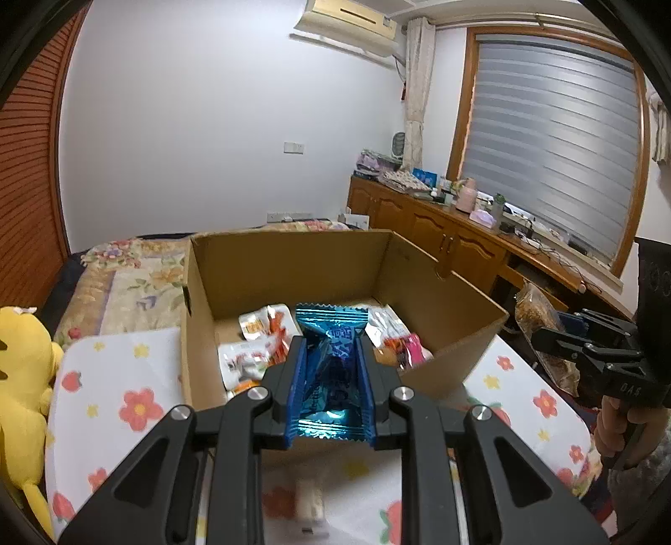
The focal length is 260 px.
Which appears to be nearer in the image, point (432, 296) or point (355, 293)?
point (432, 296)

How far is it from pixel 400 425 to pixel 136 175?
207.3cm

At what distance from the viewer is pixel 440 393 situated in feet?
0.83

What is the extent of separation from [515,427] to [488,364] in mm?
119

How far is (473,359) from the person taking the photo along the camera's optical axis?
9.54 inches

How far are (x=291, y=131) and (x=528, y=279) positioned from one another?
6.277ft

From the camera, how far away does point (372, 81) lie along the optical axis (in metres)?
1.80

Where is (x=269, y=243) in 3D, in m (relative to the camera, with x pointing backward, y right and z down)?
(-0.322, -0.081, -0.045)

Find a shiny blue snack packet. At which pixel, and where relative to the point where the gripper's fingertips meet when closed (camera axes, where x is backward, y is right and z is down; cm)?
(331, 361), offset (1.9, 0.0, 0.2)

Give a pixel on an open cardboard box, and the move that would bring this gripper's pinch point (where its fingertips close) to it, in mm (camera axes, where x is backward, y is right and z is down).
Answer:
(440, 294), offset (-194, 145, -13)

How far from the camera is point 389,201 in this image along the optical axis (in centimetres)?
188.7

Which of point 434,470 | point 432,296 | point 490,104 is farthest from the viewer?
point 490,104

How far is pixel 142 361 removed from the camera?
0.24m

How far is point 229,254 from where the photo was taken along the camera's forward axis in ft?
0.99

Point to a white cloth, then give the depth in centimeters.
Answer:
(122, 377), 20.8 centimeters

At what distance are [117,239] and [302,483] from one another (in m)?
2.17

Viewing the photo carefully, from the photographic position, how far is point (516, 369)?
32.7 cm

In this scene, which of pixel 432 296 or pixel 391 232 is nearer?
pixel 432 296

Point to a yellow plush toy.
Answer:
(21,377)

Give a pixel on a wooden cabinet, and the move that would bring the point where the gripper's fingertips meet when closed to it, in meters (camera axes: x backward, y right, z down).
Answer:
[440, 235], offset (-1.389, 0.682, -0.306)

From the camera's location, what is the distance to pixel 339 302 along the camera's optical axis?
16.76 inches

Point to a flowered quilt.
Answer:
[126,277]

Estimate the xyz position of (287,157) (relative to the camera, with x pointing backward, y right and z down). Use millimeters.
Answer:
(-1883, -369, -970)
